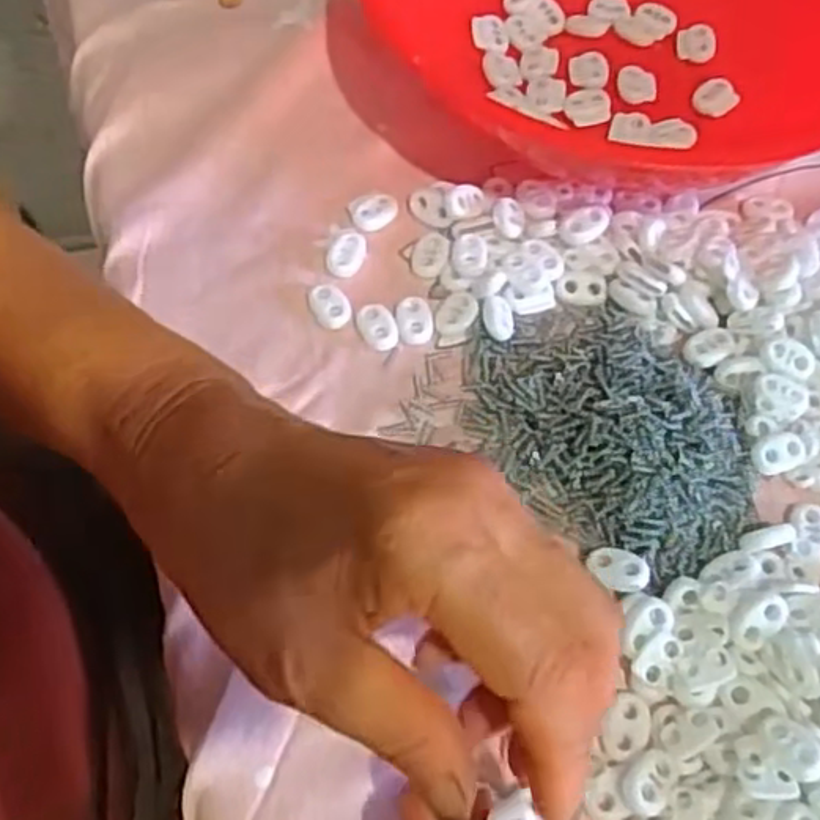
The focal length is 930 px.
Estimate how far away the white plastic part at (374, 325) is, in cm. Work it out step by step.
Edge pixels: (378, 304), (378, 351)
True size ~ 1.9 cm
Size in pixels = 351 - 304 = 47 px
Distance = focal length * true size / size in pixels = 930 * 1.9 / 47 = 37.6 cm
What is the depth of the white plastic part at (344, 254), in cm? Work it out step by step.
Edge pixels: (346, 229), (346, 278)
True size ~ 2.1 cm
Size in pixels = 278 - 229 = 49 px
Distance = focal length * true size / size in pixels = 930 * 2.1 / 49 = 39.9 cm
